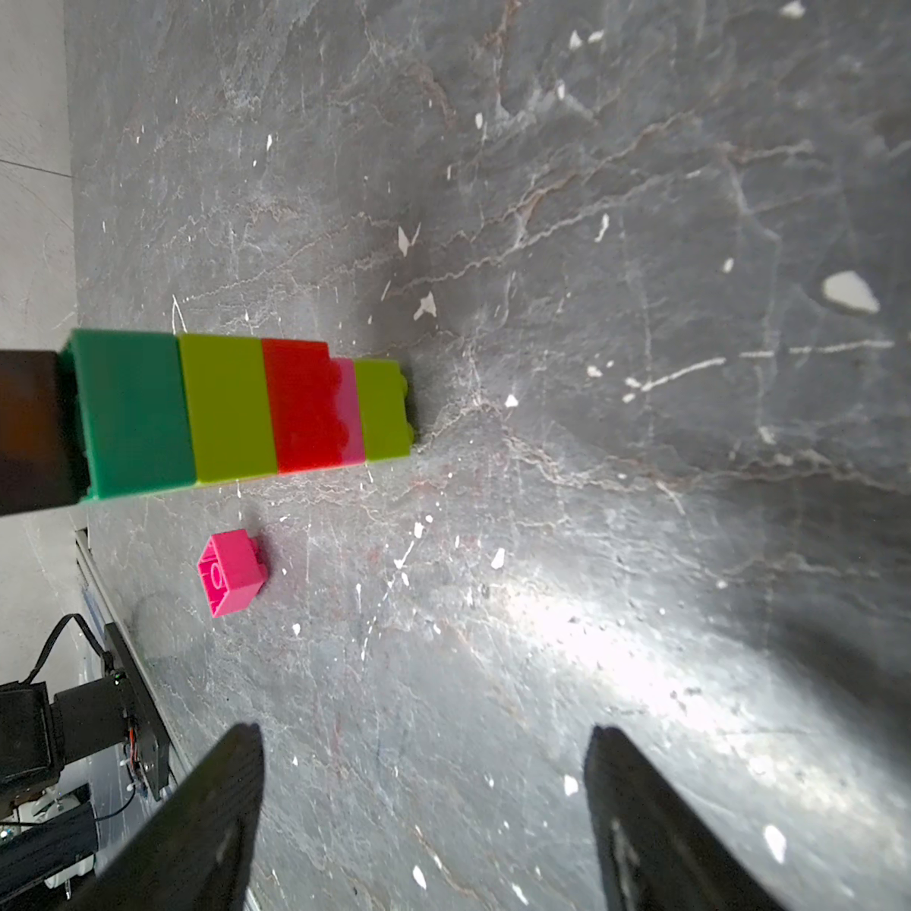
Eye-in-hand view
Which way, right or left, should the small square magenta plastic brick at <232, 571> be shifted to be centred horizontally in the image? Right.
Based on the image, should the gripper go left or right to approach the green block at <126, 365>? Left.
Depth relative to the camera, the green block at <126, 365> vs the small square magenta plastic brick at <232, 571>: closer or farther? Closer.
